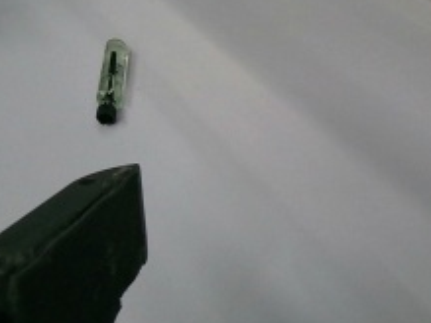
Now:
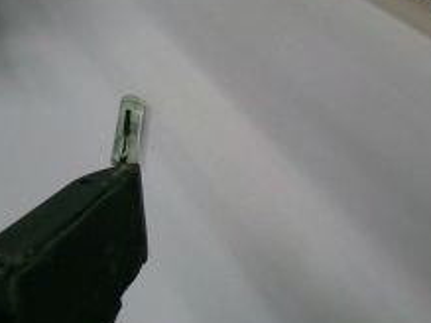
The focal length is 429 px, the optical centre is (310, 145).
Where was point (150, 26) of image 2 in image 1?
out of view
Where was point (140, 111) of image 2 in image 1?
[126, 55]
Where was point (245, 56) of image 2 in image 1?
[232, 6]
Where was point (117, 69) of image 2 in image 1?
[101, 19]
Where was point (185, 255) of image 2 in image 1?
[175, 180]
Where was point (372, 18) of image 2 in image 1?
out of view
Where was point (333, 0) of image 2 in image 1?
out of view
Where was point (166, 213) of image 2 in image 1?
[154, 144]
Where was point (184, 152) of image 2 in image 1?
[172, 91]
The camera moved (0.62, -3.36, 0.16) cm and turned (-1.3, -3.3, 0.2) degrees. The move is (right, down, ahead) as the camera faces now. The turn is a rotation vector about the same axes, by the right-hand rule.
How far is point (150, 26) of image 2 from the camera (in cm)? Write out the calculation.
Same point in image 1: out of view, so can't triangulate
Depth by eye ≈ 26.9 cm
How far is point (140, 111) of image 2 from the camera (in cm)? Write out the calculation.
Same point in image 1: (126, 55)
Lens distortion: small
With the camera's turn undone = (126, 55) rotated by (1.3, 3.3, -0.2) degrees = (153, 48)
Disparity in y = 48 - 111 = -63 px
Pixels from centre = 48 - 145 = -97 px
Depth = (focal length · move down - pixels from centre · move ahead) / disparity = (429 · (-3.36) - (-97) · 0.16) / (-63) = (-1441.44 - (-15.52)) / (-63) = -1425.92 / (-63) = 22.6 cm
